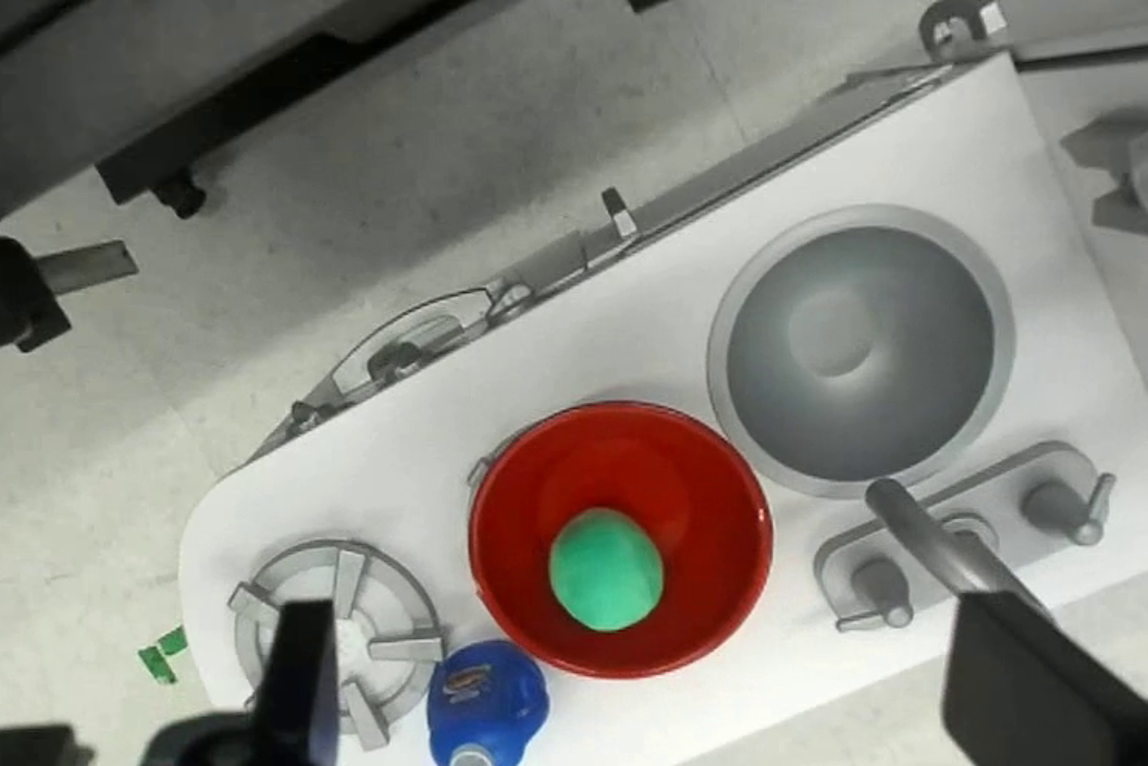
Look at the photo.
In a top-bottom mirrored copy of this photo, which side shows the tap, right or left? right
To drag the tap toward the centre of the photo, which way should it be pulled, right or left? left
